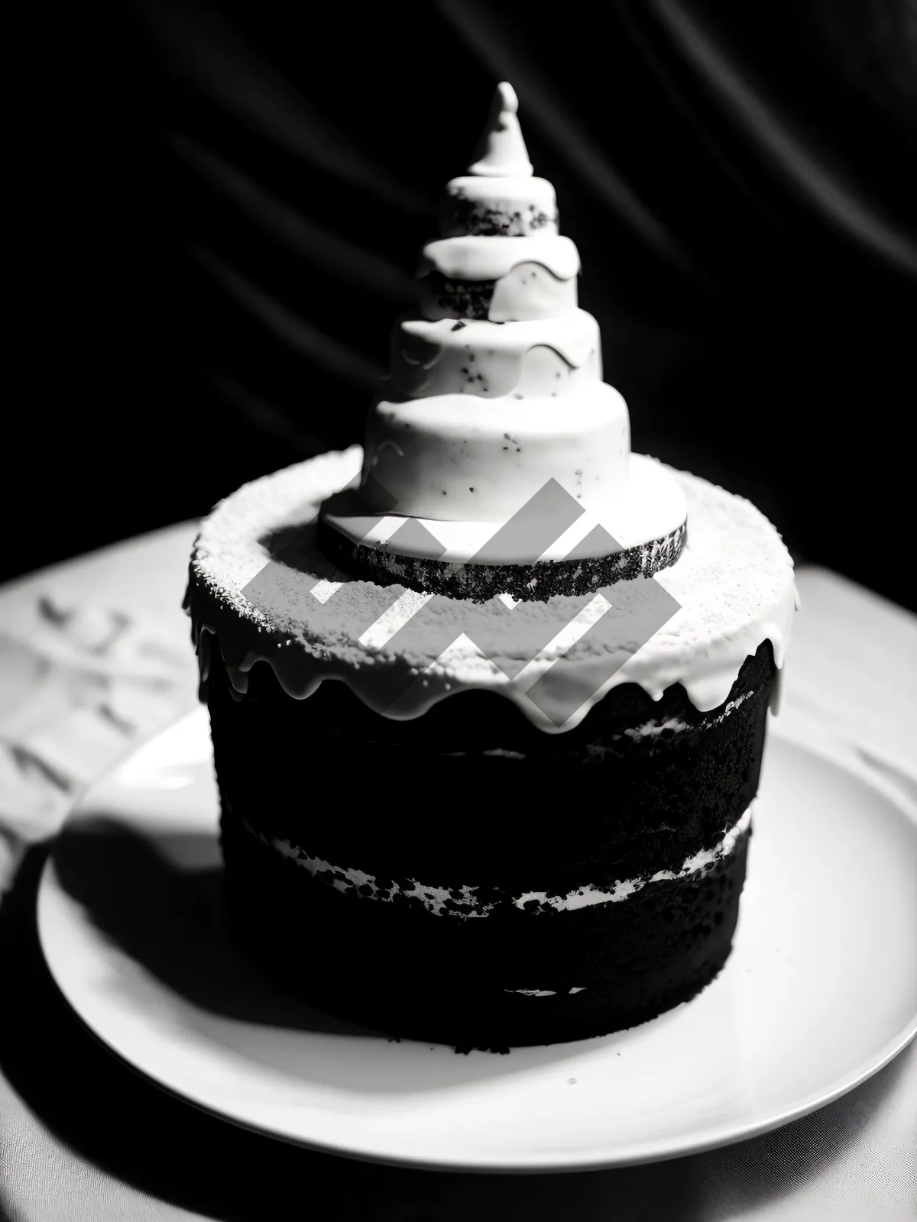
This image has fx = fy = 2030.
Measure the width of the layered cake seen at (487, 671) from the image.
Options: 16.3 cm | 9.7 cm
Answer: 16.3 cm
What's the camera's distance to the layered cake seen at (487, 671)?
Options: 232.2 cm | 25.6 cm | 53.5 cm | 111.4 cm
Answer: 53.5 cm
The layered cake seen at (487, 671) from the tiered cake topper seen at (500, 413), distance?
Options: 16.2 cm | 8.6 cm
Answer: 8.6 cm
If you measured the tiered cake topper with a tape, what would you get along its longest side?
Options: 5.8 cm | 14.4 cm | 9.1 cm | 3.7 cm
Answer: 14.4 cm
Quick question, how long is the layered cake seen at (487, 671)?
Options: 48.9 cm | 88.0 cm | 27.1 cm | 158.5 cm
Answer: 27.1 cm
